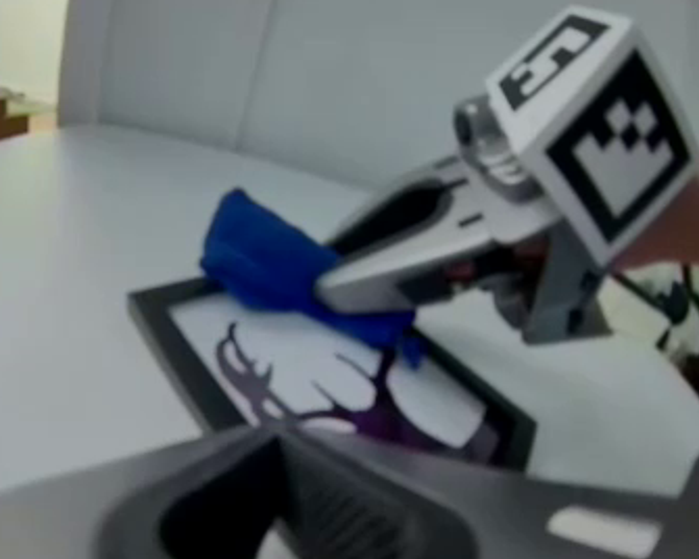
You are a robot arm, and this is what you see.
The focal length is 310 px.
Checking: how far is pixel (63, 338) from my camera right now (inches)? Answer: approximately 4.4 in
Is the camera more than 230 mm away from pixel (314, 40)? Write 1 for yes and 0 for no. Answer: 1
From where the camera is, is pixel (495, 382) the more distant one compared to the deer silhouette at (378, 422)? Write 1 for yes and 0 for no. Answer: 1
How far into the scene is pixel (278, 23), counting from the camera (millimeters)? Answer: approximately 450 mm
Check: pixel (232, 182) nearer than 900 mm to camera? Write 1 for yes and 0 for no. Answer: 1
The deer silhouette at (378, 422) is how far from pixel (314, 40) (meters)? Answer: approximately 0.598 m
